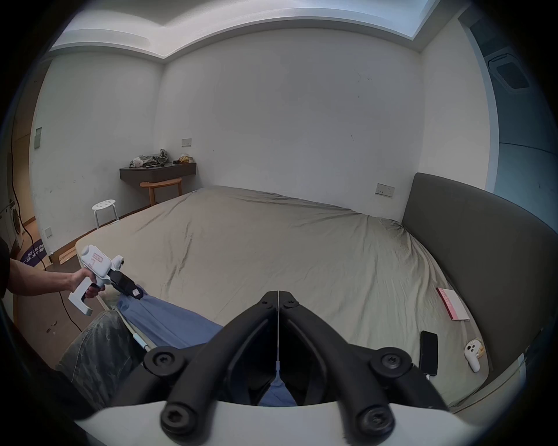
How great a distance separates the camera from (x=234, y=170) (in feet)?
5.304

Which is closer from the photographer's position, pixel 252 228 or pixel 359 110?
pixel 252 228

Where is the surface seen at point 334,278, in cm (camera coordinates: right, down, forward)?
(20.7, 20.7, 57.4)

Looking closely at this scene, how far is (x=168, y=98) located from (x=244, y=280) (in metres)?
2.544

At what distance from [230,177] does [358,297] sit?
5.248 feet

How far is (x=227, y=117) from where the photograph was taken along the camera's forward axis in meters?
1.427

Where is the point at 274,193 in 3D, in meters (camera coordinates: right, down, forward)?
(-0.041, -0.286, 1.578)

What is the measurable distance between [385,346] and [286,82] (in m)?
1.853

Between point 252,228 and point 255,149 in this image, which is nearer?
point 252,228

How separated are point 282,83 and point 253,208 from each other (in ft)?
3.958

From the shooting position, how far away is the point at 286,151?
140.8 centimetres

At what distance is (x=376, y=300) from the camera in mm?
470

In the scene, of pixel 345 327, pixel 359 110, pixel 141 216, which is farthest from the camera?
pixel 359 110

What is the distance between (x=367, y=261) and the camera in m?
0.693

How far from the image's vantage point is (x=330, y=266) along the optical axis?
64.2 cm

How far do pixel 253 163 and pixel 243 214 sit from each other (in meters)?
0.734

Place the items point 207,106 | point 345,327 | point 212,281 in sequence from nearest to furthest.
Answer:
point 345,327
point 212,281
point 207,106

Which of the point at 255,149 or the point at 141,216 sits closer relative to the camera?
the point at 141,216

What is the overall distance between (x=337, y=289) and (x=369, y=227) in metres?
0.756

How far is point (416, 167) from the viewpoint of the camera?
3.593 feet

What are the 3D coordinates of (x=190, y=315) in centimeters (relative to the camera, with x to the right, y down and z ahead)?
(-23.4, 24.2, 35.0)

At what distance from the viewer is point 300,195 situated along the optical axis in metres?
1.523

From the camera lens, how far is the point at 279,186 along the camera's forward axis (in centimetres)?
154.9
